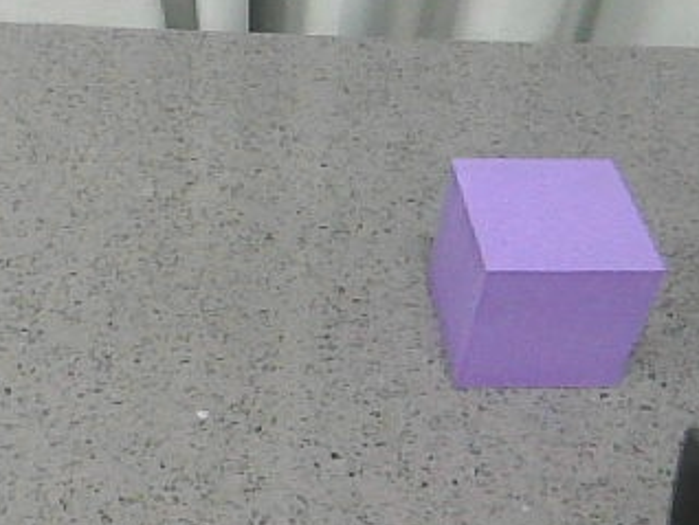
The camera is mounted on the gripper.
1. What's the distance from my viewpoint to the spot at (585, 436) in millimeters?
approximately 387 mm
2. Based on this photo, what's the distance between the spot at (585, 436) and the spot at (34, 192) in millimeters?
approximately 246 mm
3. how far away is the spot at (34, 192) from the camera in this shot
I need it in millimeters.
approximately 455 mm
